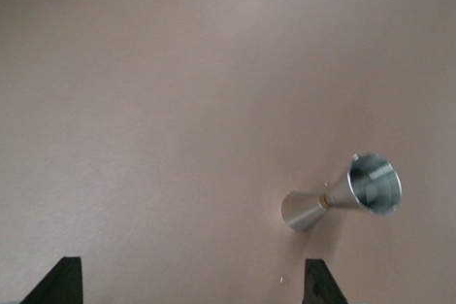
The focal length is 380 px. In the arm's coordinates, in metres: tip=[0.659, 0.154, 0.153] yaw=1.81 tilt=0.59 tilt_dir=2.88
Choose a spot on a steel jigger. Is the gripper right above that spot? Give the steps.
Steel jigger: at (342, 196)
Spot straight below the gripper: (147, 279)
Gap right in the image: about 0.133 m
Gap up in the image: about 0.054 m
Image right, in the arm's axes = (cos(yaw), sin(yaw)) = (cos(1.81), sin(1.81)) = (-0.237, 0.972)
Image up, in the arm's axes = (-sin(yaw), cos(yaw)) = (-0.972, -0.237)
Move = gap right * image right + gap up * image up = 0.133 * (-0.237, 0.972) + 0.054 * (-0.972, -0.237) = (-0.084, 0.116) m
New position = tip + move = (0.659, 0.154) + (-0.084, 0.116) = (0.575, 0.270) m
Length of the move = sqrt((-0.084)^2 + 0.116^2) = 0.143 m
Lined up (within 0.02 m)? 0.143 >= 0.02, so no
